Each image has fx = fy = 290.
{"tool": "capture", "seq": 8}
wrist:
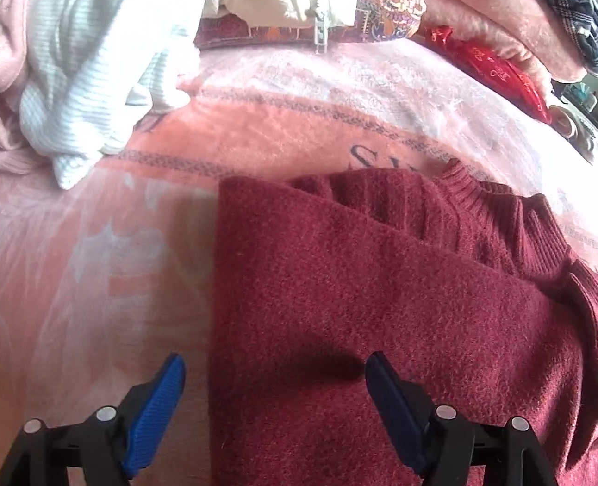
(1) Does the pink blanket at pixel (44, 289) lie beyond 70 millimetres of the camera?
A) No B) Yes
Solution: B
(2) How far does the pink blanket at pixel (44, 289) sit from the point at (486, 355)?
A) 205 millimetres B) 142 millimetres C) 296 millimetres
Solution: C
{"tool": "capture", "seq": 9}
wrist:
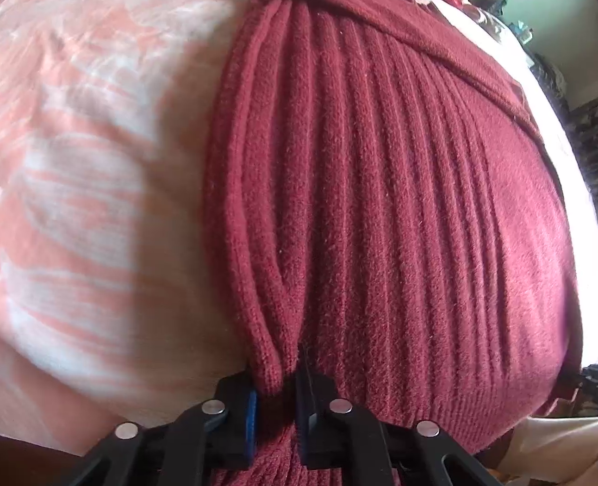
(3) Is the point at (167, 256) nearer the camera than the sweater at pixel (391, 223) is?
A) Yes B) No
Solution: A
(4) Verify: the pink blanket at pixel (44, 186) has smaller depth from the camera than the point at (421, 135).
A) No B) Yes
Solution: B
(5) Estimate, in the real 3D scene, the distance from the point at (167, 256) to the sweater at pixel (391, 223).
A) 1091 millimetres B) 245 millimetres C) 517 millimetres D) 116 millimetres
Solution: D
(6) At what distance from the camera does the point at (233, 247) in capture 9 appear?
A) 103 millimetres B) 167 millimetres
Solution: A
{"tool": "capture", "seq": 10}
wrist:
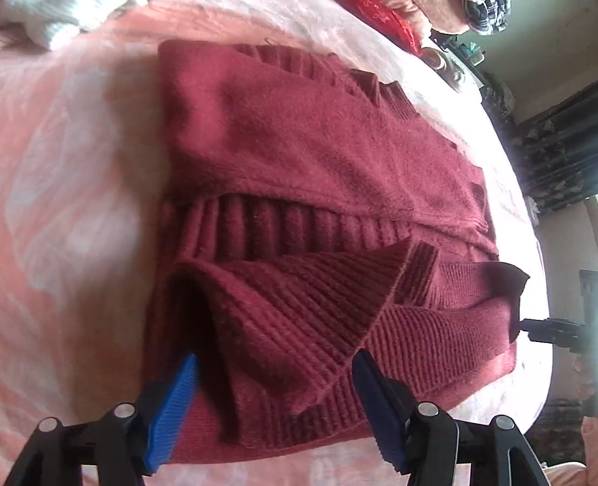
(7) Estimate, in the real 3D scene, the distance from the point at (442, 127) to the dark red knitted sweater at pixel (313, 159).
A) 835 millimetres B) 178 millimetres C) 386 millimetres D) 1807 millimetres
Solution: C
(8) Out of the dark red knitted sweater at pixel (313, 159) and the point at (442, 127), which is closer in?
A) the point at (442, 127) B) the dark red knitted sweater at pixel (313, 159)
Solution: B
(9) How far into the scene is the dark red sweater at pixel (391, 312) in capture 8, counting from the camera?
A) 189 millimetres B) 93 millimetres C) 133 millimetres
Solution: C
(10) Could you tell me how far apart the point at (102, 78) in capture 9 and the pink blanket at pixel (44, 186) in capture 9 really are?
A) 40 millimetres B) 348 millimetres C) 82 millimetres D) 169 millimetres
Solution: C
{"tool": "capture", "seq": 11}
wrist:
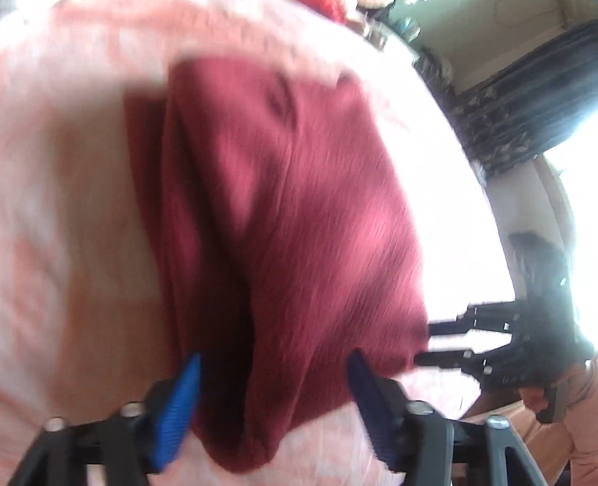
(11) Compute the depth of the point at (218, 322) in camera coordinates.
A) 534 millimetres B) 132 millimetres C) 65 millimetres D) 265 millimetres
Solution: B
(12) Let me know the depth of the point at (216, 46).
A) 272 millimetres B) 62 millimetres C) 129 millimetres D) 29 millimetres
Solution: A
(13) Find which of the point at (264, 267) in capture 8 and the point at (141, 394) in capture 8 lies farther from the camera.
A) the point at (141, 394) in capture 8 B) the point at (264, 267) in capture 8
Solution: B
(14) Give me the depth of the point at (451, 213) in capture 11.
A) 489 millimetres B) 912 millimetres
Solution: A
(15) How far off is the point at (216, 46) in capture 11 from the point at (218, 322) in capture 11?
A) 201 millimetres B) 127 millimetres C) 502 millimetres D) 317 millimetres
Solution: D
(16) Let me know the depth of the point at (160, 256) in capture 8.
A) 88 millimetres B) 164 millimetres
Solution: B
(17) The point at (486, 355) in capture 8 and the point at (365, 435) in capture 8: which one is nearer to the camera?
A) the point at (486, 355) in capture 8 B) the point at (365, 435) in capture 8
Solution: B
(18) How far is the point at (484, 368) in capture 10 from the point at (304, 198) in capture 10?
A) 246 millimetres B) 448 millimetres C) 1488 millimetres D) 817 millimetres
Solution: A
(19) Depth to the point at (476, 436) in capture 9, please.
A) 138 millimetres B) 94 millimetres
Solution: A
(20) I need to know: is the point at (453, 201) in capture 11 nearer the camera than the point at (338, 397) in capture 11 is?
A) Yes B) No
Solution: B
